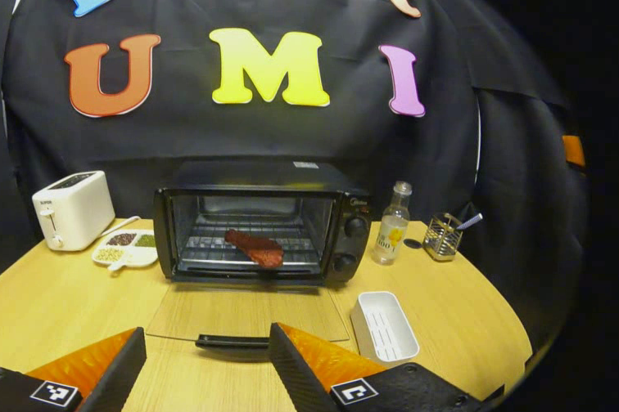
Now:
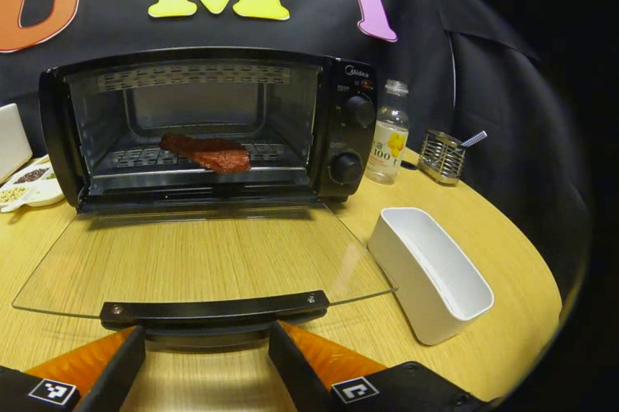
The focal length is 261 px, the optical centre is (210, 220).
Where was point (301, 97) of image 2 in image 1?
[322, 213]
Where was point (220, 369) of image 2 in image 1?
[249, 374]
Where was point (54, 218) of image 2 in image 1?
[147, 279]
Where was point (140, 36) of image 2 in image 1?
[205, 119]
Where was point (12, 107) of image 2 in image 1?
[101, 175]
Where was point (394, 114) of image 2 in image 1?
[397, 212]
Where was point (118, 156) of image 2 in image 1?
[194, 240]
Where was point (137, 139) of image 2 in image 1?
[205, 221]
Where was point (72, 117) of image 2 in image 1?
[172, 221]
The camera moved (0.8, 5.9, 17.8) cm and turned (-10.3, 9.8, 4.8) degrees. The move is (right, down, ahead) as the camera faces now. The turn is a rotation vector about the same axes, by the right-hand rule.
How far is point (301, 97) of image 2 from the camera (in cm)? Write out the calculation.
In image 1: (322, 213)
Lens distortion: too large to triangulate
Depth: about 26.0 cm
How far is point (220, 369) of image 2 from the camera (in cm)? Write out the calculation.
In image 1: (249, 374)
Lens distortion: too large to triangulate
Depth: about 14.8 cm
